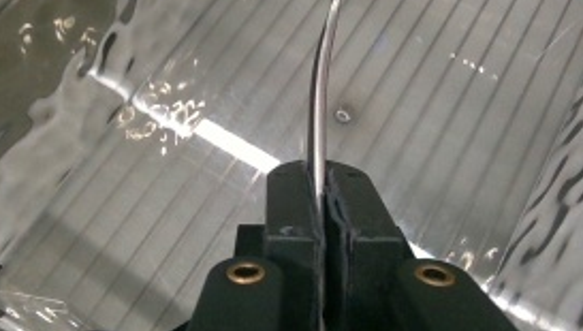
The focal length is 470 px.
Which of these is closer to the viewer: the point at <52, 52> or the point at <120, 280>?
point at <52, 52>
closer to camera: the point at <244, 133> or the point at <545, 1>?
point at <244, 133>
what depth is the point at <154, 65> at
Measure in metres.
0.182
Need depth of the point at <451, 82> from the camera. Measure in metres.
0.193
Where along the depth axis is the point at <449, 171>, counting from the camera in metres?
0.180
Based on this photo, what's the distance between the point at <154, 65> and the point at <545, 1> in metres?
0.172
